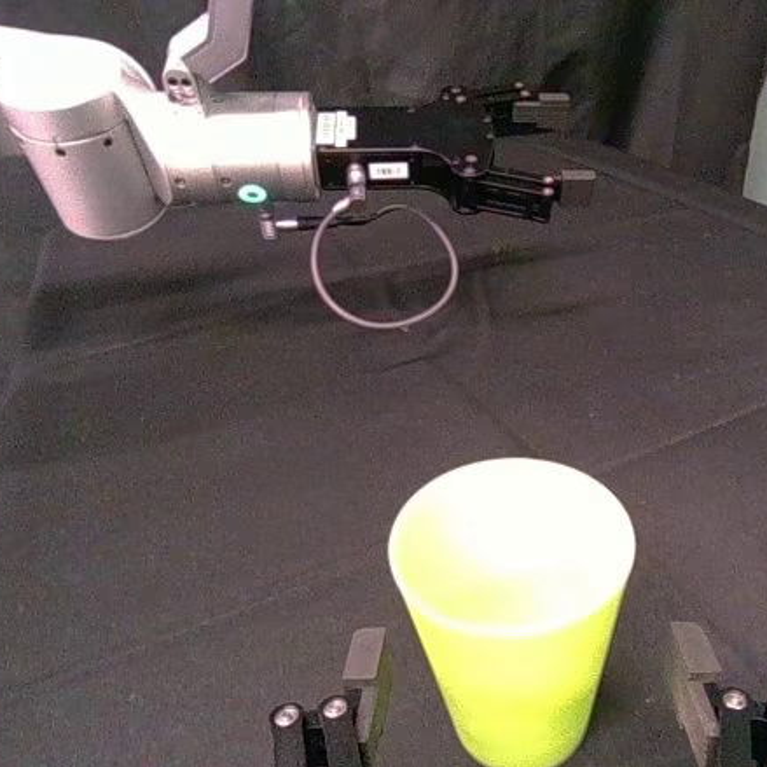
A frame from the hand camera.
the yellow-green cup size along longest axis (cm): 8.7
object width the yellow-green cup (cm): 5.6
